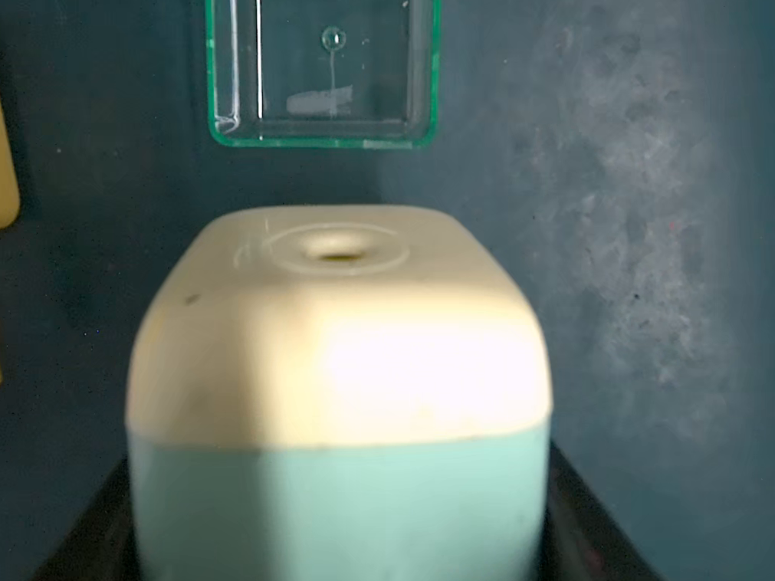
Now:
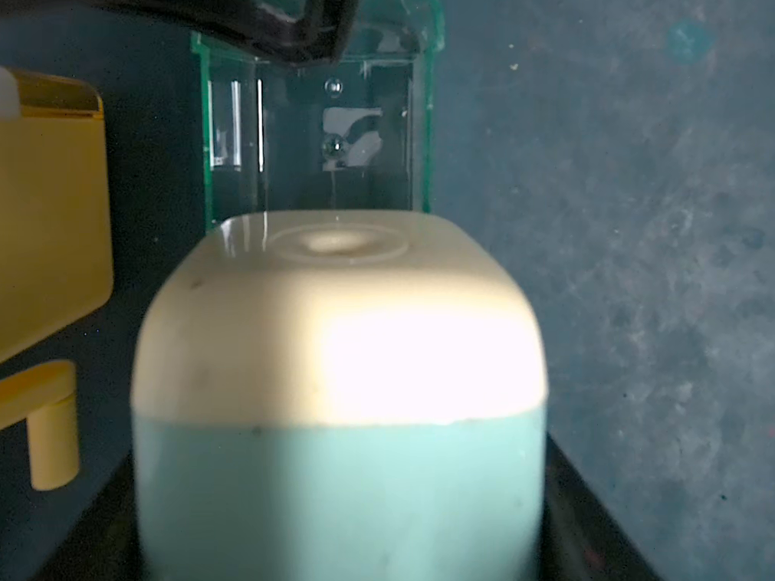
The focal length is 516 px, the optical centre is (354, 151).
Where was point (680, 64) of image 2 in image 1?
out of view
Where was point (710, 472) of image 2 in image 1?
[621, 275]
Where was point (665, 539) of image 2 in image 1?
[590, 347]
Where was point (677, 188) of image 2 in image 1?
[555, 9]
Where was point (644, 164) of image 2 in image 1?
out of view
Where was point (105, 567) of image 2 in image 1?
on the gripper
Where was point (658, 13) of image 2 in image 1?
out of view
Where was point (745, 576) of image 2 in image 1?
[667, 366]
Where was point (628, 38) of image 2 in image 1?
out of view
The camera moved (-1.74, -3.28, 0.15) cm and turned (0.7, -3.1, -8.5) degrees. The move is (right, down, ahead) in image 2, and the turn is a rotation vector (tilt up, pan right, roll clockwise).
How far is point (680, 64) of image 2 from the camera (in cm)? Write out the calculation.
Match in image 1: out of view, so can't triangulate
Estimated depth ~ 12.9 cm
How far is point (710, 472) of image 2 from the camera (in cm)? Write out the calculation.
Match in image 1: (621, 275)
Lens distortion: small, but non-square pixels can throw off triangulation
Estimated depth ~ 12.9 cm
